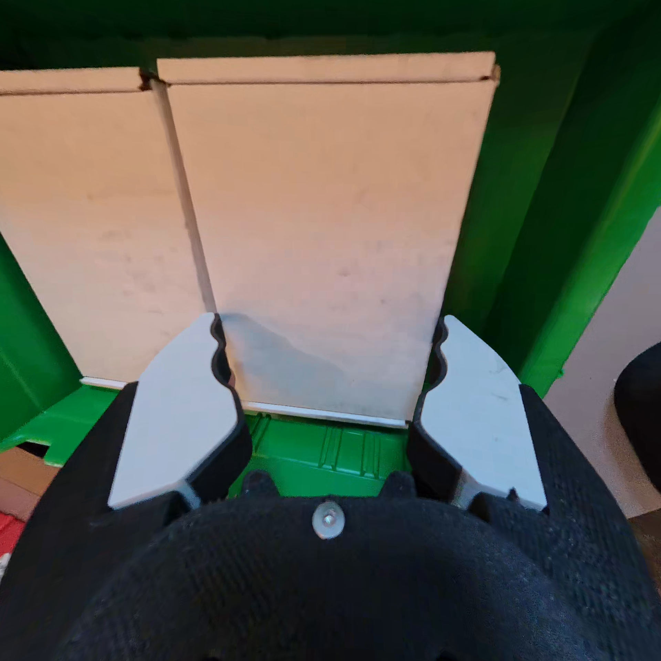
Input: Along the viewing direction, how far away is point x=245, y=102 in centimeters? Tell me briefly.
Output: Depth: 9.2 cm.
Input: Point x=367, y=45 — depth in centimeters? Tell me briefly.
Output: I'd estimate 11.9 cm.
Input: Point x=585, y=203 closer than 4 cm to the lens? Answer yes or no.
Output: No.
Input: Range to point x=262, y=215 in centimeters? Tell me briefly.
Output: Roughly 11.1 cm from the viewpoint.
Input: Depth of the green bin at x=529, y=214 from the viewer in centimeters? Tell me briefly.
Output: Estimated at 13.7 cm.
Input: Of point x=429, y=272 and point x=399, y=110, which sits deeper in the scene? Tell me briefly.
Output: Point x=429, y=272 sits farther back.
